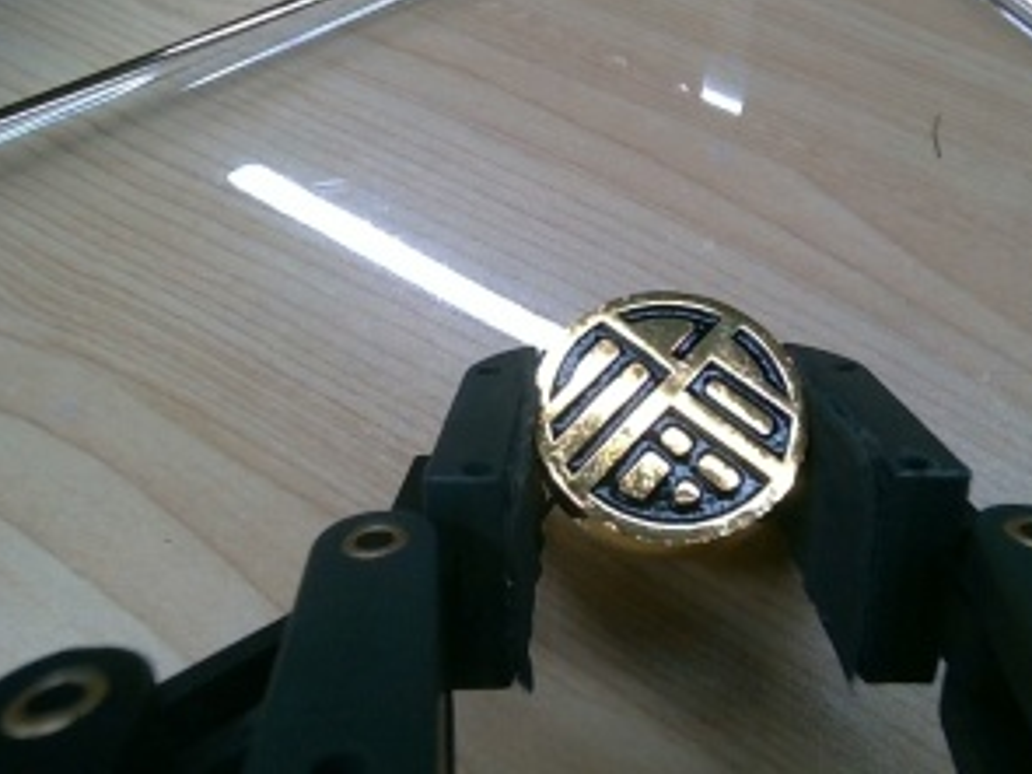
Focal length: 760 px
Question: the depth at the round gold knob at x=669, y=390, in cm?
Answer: 7.8 cm.

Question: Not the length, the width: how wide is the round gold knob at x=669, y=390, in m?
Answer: 0.027 m.

